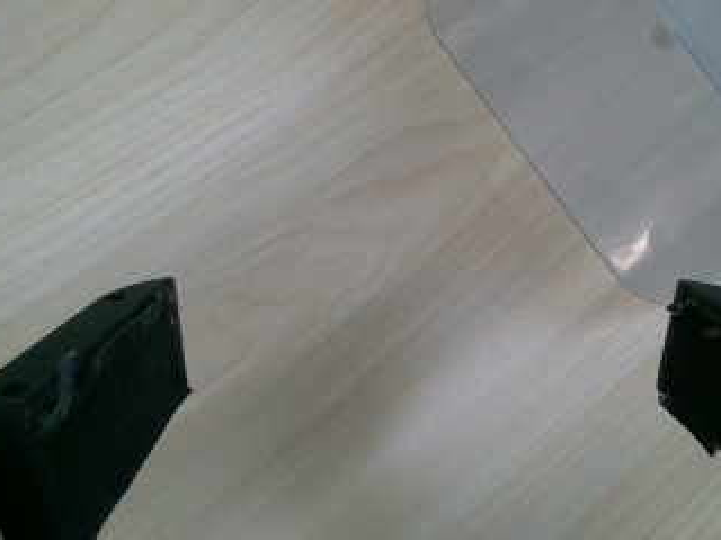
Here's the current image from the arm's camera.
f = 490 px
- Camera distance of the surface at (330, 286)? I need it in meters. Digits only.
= 0.184
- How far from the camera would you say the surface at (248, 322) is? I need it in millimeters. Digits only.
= 180
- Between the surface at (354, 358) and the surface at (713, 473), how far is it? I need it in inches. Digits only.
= 5.9
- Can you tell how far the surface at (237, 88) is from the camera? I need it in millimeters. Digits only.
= 192
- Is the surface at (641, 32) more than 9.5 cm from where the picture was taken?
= Yes.
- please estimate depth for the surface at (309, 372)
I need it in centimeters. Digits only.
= 18.0
